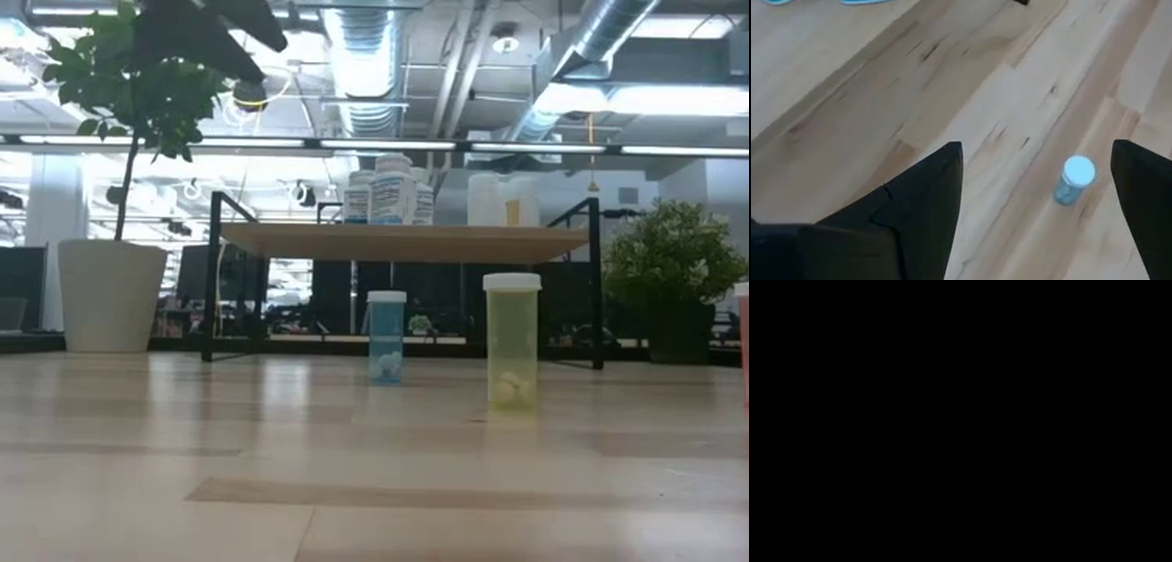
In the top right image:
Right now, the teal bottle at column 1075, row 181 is twenty centimetres from the gripper tips.
